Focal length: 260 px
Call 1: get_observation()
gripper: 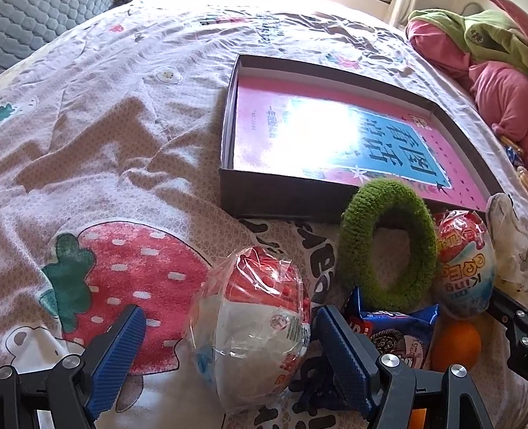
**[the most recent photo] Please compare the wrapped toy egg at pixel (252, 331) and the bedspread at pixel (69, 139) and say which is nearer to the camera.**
the wrapped toy egg

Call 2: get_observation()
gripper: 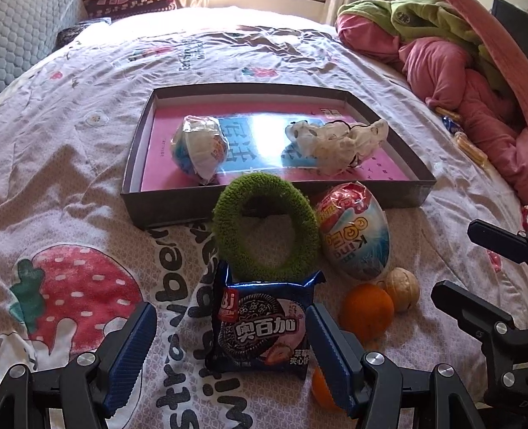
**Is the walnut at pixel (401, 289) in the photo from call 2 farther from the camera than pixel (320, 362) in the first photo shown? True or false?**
true

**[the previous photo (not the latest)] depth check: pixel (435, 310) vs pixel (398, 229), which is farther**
pixel (398, 229)

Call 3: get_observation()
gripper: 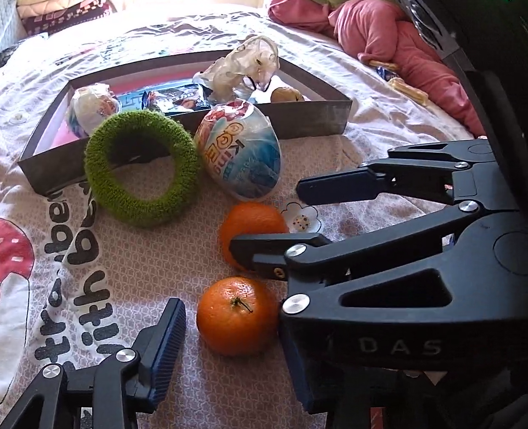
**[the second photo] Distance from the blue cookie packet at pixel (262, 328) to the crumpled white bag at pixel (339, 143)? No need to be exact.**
approximately 174 mm

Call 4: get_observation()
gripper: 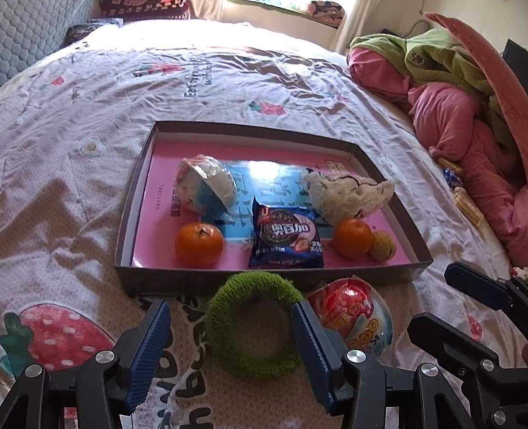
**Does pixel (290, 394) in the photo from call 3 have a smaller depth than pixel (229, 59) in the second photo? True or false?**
true

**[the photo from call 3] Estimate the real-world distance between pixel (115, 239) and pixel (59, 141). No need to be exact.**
approximately 158 mm

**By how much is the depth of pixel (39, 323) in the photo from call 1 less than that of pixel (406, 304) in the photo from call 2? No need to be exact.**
73 mm

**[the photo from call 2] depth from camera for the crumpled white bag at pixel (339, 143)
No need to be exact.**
approximately 228 mm

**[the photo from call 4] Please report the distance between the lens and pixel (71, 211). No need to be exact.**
approximately 205 mm

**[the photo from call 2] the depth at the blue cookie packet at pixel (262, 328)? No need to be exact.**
approximately 136 mm

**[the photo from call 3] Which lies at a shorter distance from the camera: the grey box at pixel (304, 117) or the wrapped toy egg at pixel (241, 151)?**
the wrapped toy egg

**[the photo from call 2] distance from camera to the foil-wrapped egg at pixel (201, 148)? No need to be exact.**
approximately 197 mm

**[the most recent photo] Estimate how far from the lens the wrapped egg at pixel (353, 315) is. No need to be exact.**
approximately 156 mm

